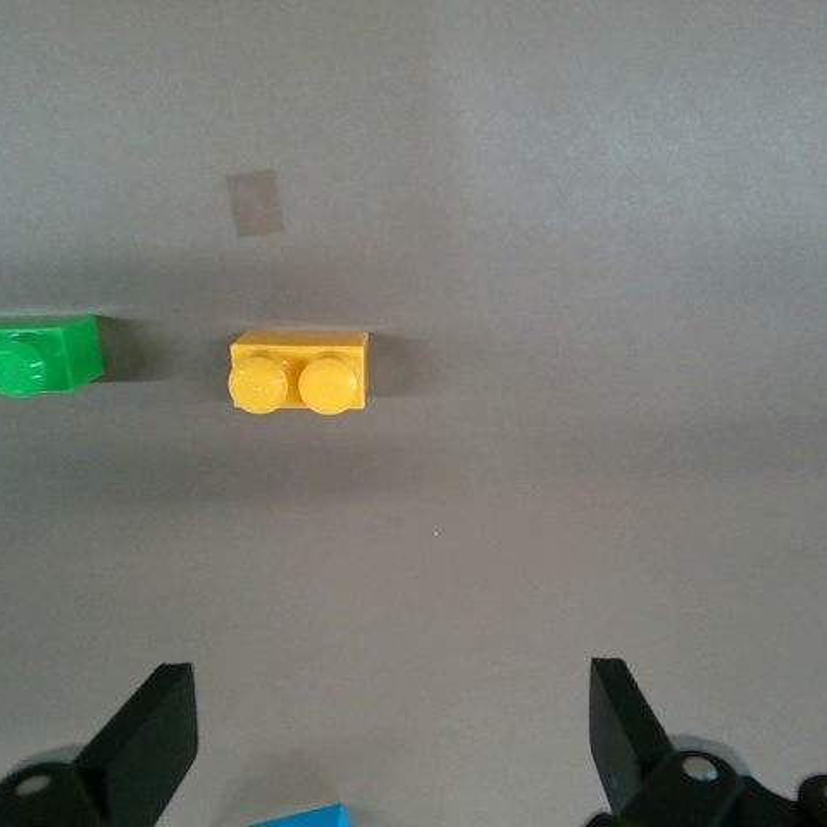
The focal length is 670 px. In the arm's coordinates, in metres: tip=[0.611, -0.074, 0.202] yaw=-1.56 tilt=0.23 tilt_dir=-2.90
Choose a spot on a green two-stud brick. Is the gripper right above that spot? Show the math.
Green two-stud brick: at (2, 359)
Spot straight below the gripper: (396, 416)
Gap right in the image ≈ -0.169 m
Gap up in the image ≈ 0.049 m
Image right, in the arm's axes = (cos(yaw), sin(yaw)) = (cos(-1.56), sin(-1.56)) = (0.011, -1.000)
Image up, in the arm's axes = (-sin(yaw), cos(yaw)) = (1.000, 0.011)
Move = gap right * image right + gap up * image up = -0.169 * (0.011, -1.000) + 0.049 * (1.000, 0.011) = (0.047, 0.170) m
Target = tip + move = (0.611, -0.074) + (0.047, 0.170) = (0.658, 0.096) m
Length of the move = sqrt(0.047^2 + 0.170^2) = 0.176 m
Lined up (within 0.02 m)? 0.176 >= 0.02, so no
